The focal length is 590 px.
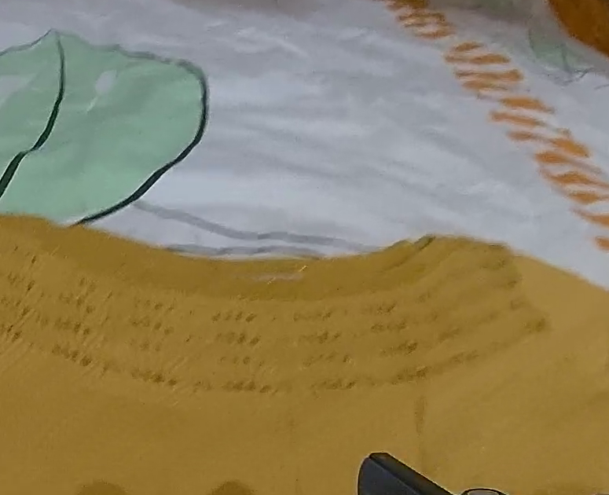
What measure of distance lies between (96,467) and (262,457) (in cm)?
5.1

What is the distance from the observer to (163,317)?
208 mm

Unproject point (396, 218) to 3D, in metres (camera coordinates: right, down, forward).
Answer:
(0.048, -0.016, 0.304)

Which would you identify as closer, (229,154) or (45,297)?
(45,297)

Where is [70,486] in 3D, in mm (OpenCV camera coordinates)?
(-65, 68, 147)

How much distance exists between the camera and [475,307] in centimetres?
25.4

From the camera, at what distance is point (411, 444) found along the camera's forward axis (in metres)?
0.189

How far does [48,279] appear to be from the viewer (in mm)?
210

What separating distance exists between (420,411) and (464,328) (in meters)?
0.054

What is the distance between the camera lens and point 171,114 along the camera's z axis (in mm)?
342

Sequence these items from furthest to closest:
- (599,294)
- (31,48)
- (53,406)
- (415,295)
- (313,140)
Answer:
(31,48), (313,140), (599,294), (415,295), (53,406)

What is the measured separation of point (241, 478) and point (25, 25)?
1.420 ft

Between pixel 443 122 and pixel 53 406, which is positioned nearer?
pixel 53 406

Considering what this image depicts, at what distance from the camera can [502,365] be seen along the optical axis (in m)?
0.230

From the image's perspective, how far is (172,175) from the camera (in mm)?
292

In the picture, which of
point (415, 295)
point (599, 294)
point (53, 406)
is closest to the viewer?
point (53, 406)

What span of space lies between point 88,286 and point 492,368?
0.163 metres

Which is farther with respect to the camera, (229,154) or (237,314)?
(229,154)

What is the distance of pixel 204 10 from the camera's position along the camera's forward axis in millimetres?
520

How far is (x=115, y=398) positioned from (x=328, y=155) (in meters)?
0.207

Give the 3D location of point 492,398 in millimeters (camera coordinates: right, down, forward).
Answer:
(75, 55, 215)

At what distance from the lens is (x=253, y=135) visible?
0.340 m

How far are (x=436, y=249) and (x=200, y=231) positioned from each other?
0.113m
